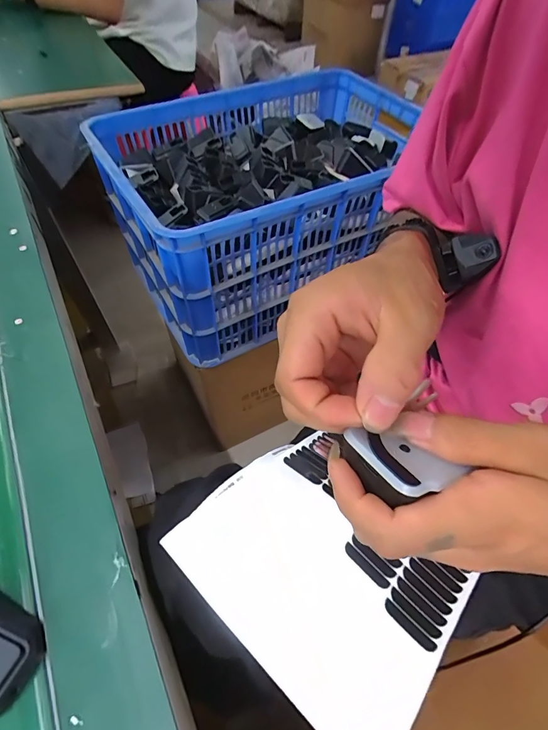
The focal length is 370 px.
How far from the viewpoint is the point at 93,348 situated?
111.2 cm

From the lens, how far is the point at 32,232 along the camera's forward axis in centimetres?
44.1

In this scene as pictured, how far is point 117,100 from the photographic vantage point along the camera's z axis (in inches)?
28.20

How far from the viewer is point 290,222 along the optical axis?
56.5 cm

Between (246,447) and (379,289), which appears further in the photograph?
(246,447)

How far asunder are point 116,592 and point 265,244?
1.612ft

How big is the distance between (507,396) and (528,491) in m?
0.177

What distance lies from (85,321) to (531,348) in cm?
106.2

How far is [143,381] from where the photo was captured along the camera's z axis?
3.828 feet

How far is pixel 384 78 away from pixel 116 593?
2.561 metres

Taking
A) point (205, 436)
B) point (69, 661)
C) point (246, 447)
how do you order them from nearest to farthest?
1. point (69, 661)
2. point (246, 447)
3. point (205, 436)

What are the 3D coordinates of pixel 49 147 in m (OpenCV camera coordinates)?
(-0.410, -0.399, 0.681)

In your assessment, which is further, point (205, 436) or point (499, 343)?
point (205, 436)

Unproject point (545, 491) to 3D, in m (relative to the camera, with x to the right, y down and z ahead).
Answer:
(0.109, 0.051, 0.150)

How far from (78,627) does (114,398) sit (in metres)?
0.974

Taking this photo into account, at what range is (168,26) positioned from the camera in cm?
113.8

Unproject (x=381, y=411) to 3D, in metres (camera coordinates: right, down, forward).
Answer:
(0.048, 0.020, 0.165)

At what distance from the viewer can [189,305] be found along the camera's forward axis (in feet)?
1.894

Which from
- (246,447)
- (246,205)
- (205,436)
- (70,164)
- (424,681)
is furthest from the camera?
(205,436)

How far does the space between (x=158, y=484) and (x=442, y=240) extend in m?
0.883

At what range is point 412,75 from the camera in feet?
6.608

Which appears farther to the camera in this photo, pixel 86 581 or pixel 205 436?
pixel 205 436

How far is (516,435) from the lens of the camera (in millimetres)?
161
